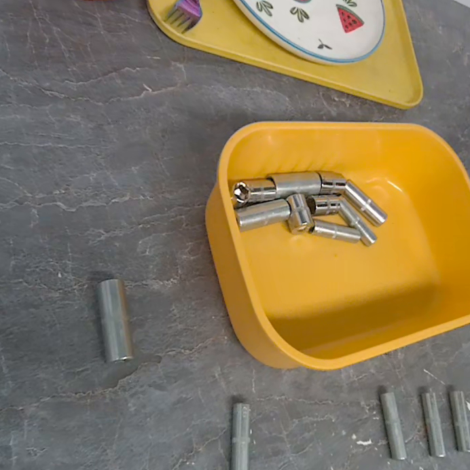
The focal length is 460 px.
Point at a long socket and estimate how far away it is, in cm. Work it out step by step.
Position in the image: (113, 312)
Opposite edges: (108, 279), (120, 360)
Span in pixels = √((120 - 108)² + (360 - 279)²) = 82 px
Physical span ≈ 4.8 cm
Distance from the camera = focal length · physical span / span in pixels = 460 · 4.8 / 82 = 26.9 cm
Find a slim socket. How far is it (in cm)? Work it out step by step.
Position in the image: (354, 193)
Opposite edges: (346, 185), (383, 223)
Span in pixels = √((383 - 346)² + (223 - 185)²) = 53 px
Physical span ≈ 4.7 cm
Distance from the camera = focal length · physical span / span in pixels = 460 · 4.7 / 53 = 40.8 cm
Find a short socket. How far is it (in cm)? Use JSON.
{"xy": [267, 213], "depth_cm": 35.1}
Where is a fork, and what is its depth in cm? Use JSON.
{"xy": [181, 18], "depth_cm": 39.1}
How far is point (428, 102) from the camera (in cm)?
53.5
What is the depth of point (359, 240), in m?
0.40
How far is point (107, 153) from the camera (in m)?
0.33
